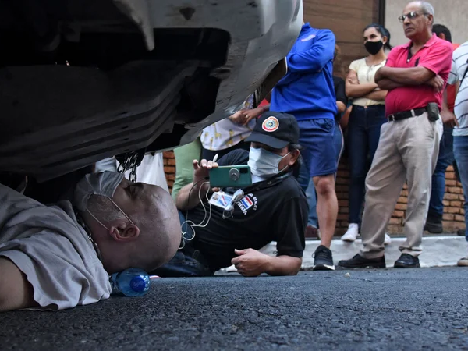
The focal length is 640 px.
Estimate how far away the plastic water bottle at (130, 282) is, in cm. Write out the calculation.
Opposite edges: (110, 282), (150, 282)
Actual size ≈ 13.4 cm
Apparent size = 150 - 110 = 40 px
Depth = focal length · actual size / apparent size = 640 · 13.4 / 40 = 214.4 cm
